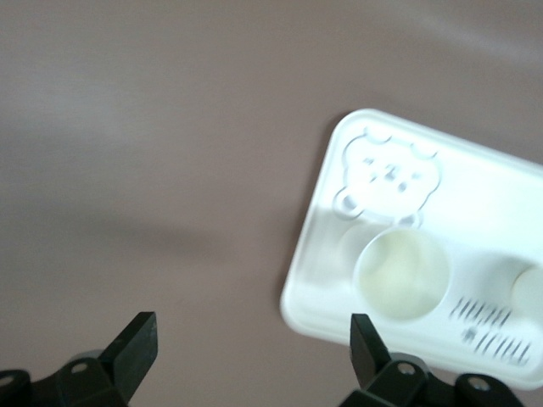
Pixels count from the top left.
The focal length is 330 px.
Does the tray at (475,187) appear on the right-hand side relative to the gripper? yes
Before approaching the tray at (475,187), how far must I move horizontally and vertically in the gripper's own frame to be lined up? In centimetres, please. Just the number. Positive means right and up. (21.2, 6.7)
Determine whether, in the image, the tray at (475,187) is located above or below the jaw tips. above
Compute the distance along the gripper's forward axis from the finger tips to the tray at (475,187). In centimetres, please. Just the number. 17.1
